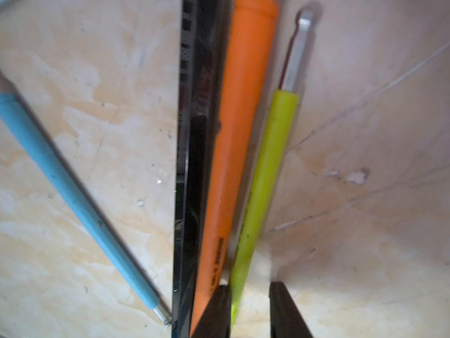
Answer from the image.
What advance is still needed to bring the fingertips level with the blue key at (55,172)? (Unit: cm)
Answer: About 1.4 cm.
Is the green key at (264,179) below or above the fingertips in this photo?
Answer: Above.
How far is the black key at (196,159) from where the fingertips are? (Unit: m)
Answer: About 0.066 m.
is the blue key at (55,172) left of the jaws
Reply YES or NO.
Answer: YES.
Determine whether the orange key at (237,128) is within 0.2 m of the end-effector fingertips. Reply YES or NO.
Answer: YES.
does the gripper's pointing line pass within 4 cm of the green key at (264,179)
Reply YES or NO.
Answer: NO.
